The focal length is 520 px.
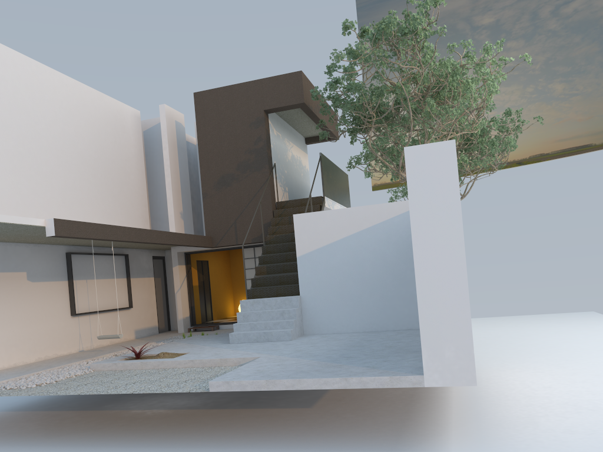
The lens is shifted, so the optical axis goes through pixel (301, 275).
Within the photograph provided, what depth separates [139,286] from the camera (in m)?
12.8

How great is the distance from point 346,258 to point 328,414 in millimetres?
3358

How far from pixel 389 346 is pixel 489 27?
18.8 meters

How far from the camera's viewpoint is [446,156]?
196 inches

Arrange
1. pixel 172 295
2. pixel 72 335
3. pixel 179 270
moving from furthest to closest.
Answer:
pixel 172 295 → pixel 179 270 → pixel 72 335

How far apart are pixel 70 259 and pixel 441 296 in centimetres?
812

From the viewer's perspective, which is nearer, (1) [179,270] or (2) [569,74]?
(1) [179,270]

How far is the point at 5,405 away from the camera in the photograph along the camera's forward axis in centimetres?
930

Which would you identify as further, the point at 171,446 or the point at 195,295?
the point at 195,295

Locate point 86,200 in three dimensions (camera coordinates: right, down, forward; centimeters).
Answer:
(-465, -160, 1122)

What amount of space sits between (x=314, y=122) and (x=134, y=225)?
5407mm

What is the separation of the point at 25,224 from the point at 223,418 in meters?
3.87

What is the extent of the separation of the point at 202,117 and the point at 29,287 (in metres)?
5.62

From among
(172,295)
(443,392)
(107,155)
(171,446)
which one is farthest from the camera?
(172,295)

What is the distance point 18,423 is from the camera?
779 cm

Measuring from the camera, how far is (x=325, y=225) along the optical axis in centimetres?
947

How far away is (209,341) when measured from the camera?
32.5ft

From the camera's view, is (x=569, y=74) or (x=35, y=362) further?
(x=569, y=74)

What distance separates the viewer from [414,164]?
5071 mm

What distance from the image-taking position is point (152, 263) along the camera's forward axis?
531 inches

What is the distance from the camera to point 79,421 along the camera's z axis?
7.58m

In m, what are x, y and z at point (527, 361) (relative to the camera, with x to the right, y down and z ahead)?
(3.99, 1.53, 9.16)

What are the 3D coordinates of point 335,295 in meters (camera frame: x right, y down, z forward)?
(0.63, 0.36, 9.44)
